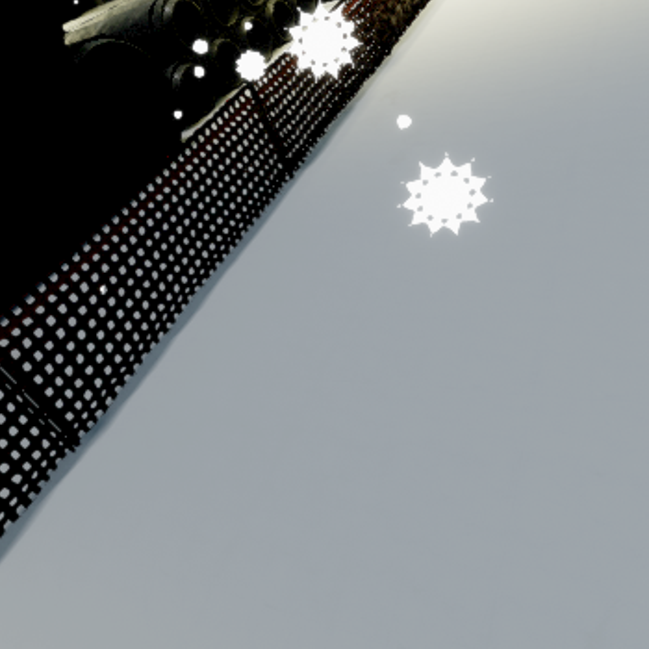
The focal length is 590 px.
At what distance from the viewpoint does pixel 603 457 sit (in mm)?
2669

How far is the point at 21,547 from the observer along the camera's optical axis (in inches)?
141

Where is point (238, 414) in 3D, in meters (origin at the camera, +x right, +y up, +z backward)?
(-0.52, -0.52, -3.72)

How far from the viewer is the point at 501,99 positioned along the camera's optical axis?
5636 millimetres

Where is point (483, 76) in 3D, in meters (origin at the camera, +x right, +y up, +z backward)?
(1.74, 2.73, -6.19)

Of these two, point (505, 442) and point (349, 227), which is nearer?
point (505, 442)

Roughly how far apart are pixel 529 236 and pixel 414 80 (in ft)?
12.5

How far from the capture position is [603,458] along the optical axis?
8.75 ft

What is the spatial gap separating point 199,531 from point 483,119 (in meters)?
4.33

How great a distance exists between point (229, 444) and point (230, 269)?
75.5 inches

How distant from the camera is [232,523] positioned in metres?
3.15

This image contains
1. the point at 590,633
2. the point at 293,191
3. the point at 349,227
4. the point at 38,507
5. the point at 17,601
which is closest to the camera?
the point at 590,633

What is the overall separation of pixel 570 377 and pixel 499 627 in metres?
1.22

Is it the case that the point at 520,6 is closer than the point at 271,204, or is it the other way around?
the point at 271,204

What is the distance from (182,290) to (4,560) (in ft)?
6.96

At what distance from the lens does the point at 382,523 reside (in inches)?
112

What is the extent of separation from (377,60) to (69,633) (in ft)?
23.6

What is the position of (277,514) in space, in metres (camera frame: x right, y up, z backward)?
(-0.23, -0.91, -3.08)

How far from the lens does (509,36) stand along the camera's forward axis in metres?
6.85

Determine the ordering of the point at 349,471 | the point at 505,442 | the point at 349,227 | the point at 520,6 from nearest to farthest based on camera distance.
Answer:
the point at 505,442 → the point at 349,471 → the point at 349,227 → the point at 520,6

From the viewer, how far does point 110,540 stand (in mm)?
3387

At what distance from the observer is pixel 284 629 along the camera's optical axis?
8.77 ft

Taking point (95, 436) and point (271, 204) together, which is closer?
point (95, 436)
